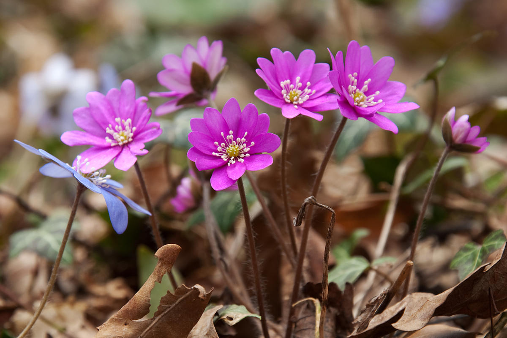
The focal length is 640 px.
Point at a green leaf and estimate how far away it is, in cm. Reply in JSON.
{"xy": [147, 271], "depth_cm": 19.3}
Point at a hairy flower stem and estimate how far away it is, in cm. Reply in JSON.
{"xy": [423, 213], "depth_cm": 16.8}
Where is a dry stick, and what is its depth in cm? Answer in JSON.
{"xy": [387, 223], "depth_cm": 21.4}
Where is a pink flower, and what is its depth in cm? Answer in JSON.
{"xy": [113, 128], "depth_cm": 16.3}
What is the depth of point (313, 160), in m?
0.240
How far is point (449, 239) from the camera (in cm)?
23.7
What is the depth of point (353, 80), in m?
0.159
